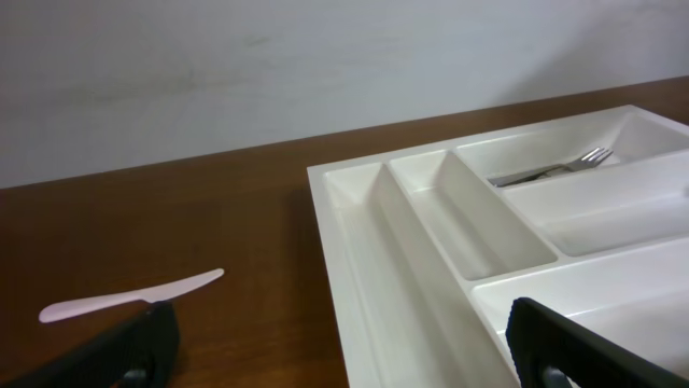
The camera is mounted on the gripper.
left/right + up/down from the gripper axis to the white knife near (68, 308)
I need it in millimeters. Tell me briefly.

The gripper should go 272 millimeters left and 177 millimeters down.

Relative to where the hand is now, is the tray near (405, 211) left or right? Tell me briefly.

From what I can see, right.

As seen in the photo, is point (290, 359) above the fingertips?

No.

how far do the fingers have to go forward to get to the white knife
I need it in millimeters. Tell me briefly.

Roughly 184 millimeters ahead of the tips.

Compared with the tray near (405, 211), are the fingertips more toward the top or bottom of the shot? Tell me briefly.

The fingertips are closer to the bottom edge than the tray near (405, 211).

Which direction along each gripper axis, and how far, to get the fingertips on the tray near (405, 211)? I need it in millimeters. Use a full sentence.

The gripper should go 59 millimeters right, 97 millimeters down and 236 millimeters forward.

